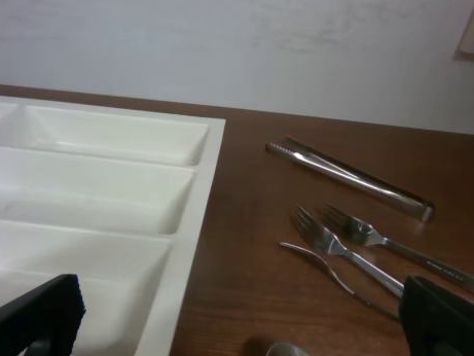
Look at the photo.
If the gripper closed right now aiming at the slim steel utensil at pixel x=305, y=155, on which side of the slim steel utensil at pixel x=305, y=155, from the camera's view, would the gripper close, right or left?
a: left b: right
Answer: a
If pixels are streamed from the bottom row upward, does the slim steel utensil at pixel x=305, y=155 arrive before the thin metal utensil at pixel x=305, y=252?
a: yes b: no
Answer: b
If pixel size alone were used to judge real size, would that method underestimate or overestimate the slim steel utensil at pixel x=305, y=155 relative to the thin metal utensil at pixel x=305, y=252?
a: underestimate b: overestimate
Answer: a
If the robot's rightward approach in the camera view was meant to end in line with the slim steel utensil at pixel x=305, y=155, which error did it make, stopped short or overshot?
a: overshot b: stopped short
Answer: b
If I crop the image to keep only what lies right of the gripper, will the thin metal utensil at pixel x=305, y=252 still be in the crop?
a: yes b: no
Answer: a
